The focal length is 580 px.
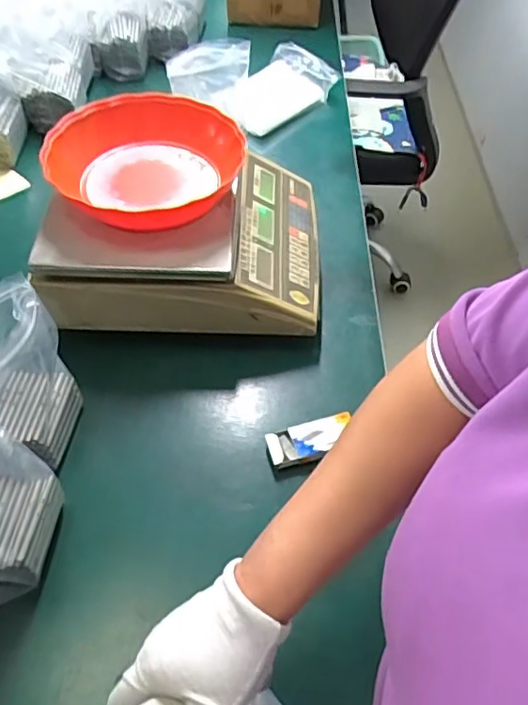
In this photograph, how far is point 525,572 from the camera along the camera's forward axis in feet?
0.662

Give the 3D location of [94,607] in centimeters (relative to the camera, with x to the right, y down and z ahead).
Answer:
(-15.1, 22.8, 50.9)

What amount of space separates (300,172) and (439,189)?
3.303ft

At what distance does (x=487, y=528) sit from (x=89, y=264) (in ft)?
1.601

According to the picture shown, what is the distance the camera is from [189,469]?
582mm

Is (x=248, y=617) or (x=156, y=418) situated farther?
(x=156, y=418)

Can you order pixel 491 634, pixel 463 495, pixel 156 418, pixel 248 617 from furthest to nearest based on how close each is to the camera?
pixel 156 418
pixel 248 617
pixel 463 495
pixel 491 634

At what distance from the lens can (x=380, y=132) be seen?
1434 mm

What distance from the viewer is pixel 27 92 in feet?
2.983

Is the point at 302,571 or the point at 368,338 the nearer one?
the point at 302,571

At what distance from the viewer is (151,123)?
0.713 meters

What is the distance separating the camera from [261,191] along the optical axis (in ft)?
2.426

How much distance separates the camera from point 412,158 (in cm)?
139.3

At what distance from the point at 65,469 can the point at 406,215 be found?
145.2 centimetres

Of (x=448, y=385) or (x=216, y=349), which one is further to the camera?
(x=216, y=349)

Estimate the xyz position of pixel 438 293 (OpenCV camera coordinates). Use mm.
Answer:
(554, -184, 1851)

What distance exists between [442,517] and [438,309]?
5.388ft

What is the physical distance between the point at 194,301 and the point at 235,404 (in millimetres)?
118

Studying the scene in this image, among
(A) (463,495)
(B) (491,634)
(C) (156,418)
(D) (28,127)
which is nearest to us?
(B) (491,634)

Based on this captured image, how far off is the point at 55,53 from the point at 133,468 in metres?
0.701

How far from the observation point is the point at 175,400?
2.075 feet

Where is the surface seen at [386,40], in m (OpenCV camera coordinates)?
(0.321, -0.804, 1.575)

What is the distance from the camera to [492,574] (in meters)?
0.211
